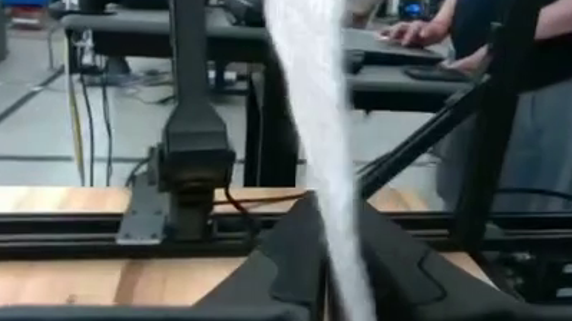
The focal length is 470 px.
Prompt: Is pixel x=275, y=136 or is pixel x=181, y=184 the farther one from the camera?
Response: pixel x=275, y=136

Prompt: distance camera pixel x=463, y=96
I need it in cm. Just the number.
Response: 53.8

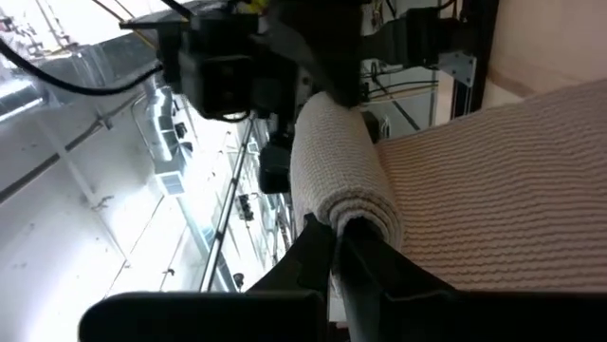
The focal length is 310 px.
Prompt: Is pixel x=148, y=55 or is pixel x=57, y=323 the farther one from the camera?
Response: pixel x=148, y=55

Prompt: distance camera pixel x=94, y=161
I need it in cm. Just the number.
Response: 278.8

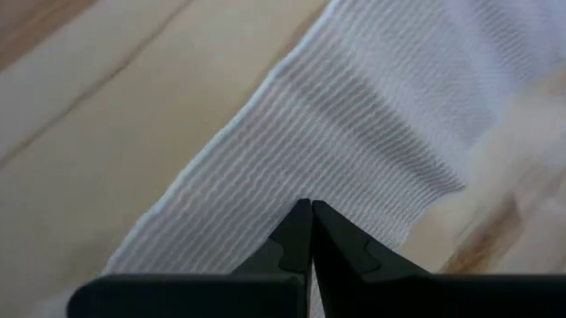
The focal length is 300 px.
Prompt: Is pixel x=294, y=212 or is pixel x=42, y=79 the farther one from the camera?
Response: pixel x=294, y=212

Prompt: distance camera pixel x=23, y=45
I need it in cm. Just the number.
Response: 6.7

